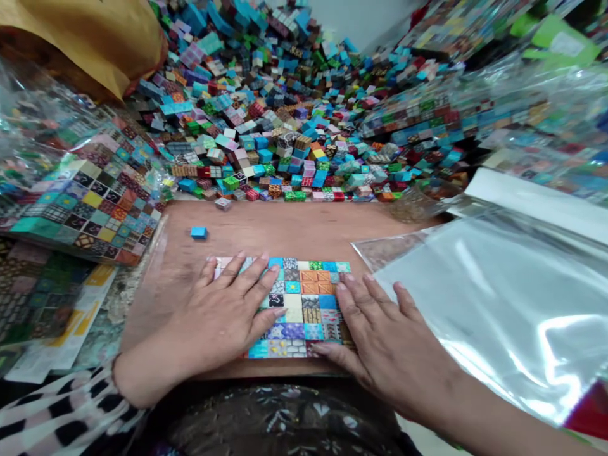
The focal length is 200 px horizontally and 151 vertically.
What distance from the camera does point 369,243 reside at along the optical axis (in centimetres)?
37.1

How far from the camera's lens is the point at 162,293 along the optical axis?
0.786 ft

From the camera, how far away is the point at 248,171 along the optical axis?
0.350 meters

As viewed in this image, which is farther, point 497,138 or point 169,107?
point 497,138

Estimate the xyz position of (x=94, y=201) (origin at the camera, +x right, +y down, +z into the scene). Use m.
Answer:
(-0.240, -0.042, 0.193)

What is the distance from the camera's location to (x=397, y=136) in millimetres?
471

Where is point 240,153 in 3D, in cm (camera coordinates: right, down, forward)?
(-11.0, -17.0, 33.5)

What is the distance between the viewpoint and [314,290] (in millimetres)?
257

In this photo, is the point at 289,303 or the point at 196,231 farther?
the point at 196,231

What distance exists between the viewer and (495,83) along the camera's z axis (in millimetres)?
374

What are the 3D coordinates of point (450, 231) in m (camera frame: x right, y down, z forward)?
(0.242, 0.008, 0.393)

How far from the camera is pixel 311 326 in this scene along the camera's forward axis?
229mm

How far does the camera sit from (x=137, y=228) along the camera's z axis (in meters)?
0.257

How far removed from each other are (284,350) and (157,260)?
0.232 m

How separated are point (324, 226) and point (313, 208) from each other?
2.19 inches

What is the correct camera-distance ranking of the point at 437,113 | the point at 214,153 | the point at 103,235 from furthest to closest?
1. the point at 437,113
2. the point at 214,153
3. the point at 103,235

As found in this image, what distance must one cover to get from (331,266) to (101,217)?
0.311 m

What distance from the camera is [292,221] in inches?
14.28

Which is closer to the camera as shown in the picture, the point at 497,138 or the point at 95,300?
the point at 95,300

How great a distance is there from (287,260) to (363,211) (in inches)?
8.61

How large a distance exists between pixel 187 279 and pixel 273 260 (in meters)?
0.126

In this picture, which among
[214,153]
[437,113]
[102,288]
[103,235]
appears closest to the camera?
[103,235]

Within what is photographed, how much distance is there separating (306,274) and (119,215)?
0.268 metres
